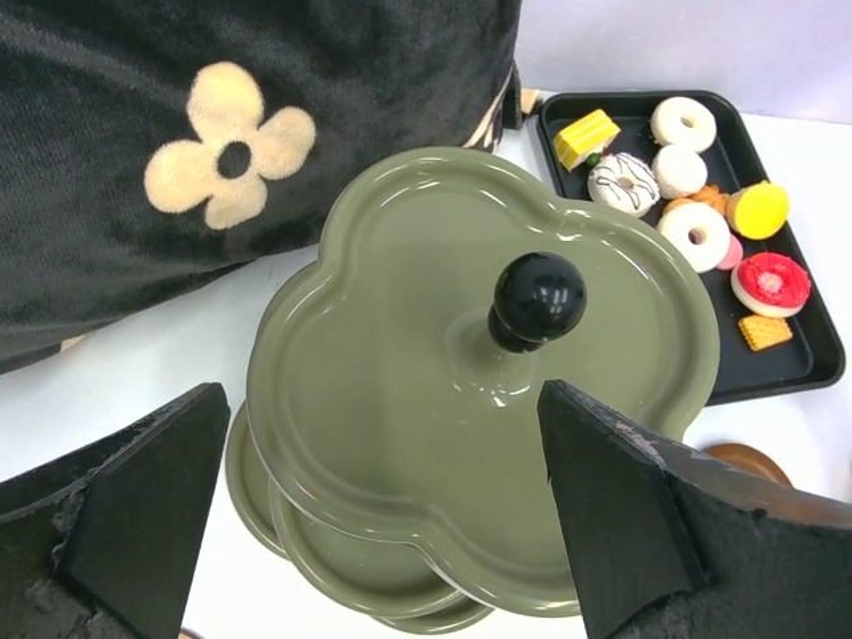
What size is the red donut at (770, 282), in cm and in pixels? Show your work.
True size: about 6.5 cm
Edge pixels: (747, 260), (797, 311)
Size in pixels = sqrt((797 - 747)^2 + (311 - 260)^2) = 71 px
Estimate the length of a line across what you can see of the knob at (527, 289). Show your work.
True size: about 2.8 cm
Edge pixels: (513, 260), (553, 339)
Size in pixels = sqrt((553 - 513)^2 + (339 - 260)^2) = 89 px
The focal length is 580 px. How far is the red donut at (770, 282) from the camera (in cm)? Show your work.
Depth = focal length * true size / size in pixels = 580 * 6.5 / 71 = 53.1 cm
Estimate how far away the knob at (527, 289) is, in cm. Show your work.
Depth = focal length * true size / size in pixels = 580 * 2.8 / 89 = 18.2 cm
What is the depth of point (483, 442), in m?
0.233
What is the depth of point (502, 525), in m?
0.222
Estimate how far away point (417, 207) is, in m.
0.268
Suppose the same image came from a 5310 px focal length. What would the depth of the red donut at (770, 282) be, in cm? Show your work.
Depth = focal length * true size / size in pixels = 5310 * 6.5 / 71 = 486.1 cm
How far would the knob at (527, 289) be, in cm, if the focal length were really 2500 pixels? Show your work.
Depth = focal length * true size / size in pixels = 2500 * 2.8 / 89 = 78.7 cm
